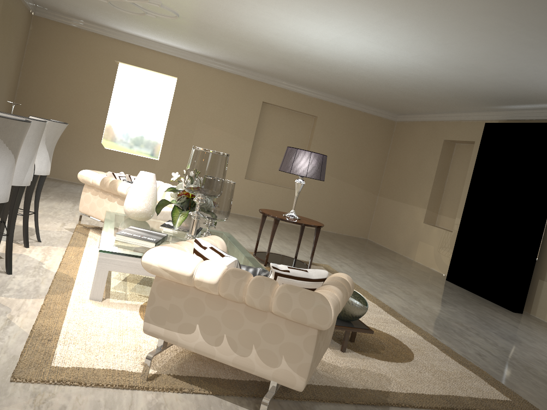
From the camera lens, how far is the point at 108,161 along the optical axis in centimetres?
744

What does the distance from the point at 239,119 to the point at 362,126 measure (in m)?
2.26

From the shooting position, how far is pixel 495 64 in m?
4.43

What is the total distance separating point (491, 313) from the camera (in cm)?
507

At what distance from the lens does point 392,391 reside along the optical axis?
252 cm

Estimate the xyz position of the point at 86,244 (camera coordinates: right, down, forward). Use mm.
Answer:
(-1517, 322, 3953)

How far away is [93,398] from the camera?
6.09 ft

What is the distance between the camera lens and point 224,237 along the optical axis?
5.60 m

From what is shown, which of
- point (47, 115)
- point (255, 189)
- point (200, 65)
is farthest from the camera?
point (255, 189)

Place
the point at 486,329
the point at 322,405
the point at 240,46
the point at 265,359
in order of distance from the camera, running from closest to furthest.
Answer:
1. the point at 265,359
2. the point at 322,405
3. the point at 486,329
4. the point at 240,46

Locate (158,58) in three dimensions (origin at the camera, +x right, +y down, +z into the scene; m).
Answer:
(-1.79, -2.28, 7.41)

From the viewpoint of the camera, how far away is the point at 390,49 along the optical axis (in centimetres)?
476

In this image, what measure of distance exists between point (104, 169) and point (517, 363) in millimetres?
6087

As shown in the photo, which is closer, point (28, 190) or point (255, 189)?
point (28, 190)

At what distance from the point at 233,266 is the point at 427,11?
2602 millimetres

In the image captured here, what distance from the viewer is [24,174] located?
2.87 metres

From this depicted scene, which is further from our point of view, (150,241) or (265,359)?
(150,241)

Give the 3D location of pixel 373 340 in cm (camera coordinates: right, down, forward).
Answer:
(66, 89, 325)

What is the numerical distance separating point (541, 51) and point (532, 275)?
2793 millimetres

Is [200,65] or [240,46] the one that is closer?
[240,46]

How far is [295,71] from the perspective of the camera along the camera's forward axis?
7.03 meters

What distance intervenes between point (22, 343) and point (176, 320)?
0.68 meters

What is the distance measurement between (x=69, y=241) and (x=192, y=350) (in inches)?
92.0
